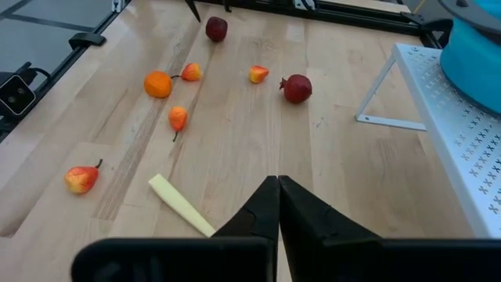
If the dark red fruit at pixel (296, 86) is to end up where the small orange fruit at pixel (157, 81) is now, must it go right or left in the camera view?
left
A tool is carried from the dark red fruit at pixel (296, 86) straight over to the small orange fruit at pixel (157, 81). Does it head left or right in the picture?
left
